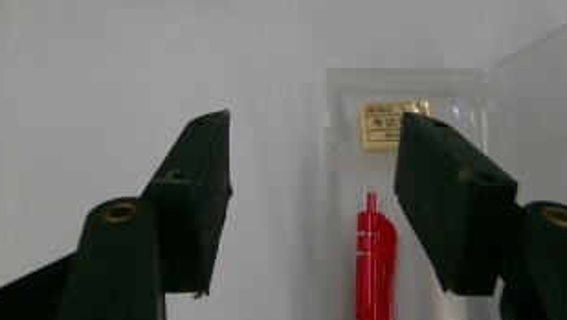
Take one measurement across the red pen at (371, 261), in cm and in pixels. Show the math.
Actual size ≈ 1.6 cm
Edge pixels: (357, 261), (396, 262)
Apparent size = √((396 - 357)² + (262 - 261)²) = 39 px
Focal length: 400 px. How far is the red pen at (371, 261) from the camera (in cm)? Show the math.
Distance = focal length × actual size / apparent size = 400 × 1.6 / 39 = 16.4 cm
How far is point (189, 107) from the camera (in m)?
0.208
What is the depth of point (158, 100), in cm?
21.2
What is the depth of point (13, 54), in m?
0.236
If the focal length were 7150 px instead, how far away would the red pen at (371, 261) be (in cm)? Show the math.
Distance = focal length × actual size / apparent size = 7150 × 1.6 / 39 = 293.3 cm
